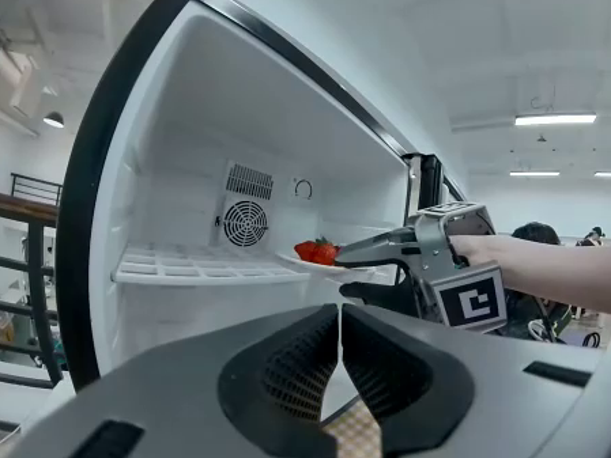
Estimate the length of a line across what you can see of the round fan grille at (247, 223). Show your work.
Real size ≈ 7.7 cm
Edges: (223, 223), (267, 223)
Size in pixels = 267 − 223 = 44 px
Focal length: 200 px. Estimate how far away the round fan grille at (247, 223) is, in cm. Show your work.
Depth = focal length × real size / size in pixels = 200 × 7.7 / 44 = 35.0 cm
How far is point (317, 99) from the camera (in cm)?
20.0
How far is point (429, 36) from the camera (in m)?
2.16
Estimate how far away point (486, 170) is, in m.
5.05
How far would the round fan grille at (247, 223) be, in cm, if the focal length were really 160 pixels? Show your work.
Depth = focal length × real size / size in pixels = 160 × 7.7 / 44 = 28.0 cm
